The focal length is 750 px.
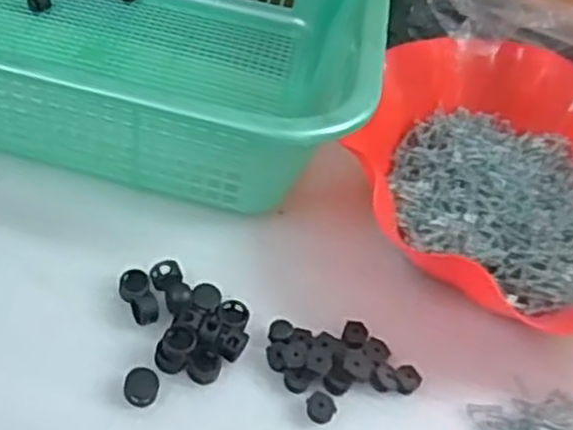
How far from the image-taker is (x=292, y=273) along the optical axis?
0.451 metres

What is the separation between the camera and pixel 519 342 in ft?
1.471

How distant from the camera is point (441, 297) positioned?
459mm

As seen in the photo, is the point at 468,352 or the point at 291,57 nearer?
the point at 468,352

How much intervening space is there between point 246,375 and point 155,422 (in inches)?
2.09

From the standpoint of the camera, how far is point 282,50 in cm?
60.3

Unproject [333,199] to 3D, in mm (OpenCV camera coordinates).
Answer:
(28, -11, 499)

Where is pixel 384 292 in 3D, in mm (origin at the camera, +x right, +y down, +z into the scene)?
(53, 43, 451)

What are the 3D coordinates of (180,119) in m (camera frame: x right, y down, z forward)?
(-0.059, -0.052, 0.407)

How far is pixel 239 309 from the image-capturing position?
1.378ft

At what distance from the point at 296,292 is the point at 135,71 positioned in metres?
0.224

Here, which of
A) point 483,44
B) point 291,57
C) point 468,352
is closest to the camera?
point 468,352

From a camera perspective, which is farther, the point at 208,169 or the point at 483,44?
the point at 483,44

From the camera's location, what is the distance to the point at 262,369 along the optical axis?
0.406 metres

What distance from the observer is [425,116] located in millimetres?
533

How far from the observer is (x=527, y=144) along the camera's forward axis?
0.534 metres

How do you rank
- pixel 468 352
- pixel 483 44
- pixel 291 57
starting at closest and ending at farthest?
1. pixel 468 352
2. pixel 483 44
3. pixel 291 57

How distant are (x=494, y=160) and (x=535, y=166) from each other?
0.032 meters

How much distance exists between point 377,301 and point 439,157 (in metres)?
0.117

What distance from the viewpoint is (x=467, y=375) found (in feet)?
1.405

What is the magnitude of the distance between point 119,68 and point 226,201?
0.169 meters

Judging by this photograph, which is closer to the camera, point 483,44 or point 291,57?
point 483,44

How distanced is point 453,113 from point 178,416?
11.20 inches
